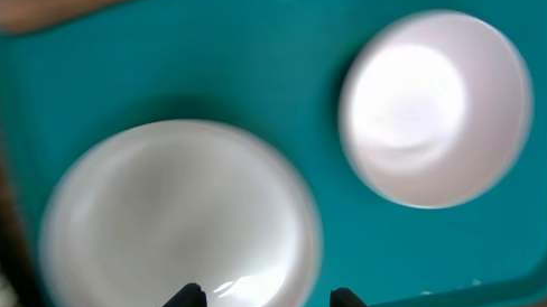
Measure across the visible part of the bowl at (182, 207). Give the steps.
Physical size ≈ 19.8 cm
Edge pixels: (44, 219), (318, 261)
Size in pixels = √((318 − 44)² + (261 − 219)²) = 277 px
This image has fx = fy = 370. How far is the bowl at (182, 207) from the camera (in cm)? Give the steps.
Distance from the camera = focal length × physical size / size in pixels = 370 × 19.8 / 277 = 26.4 cm
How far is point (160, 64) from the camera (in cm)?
24.4
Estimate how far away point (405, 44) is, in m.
0.254
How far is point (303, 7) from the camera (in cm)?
24.6
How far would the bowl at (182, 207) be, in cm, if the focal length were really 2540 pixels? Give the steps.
Distance from the camera = focal length × physical size / size in pixels = 2540 × 19.8 / 277 = 181.6 cm
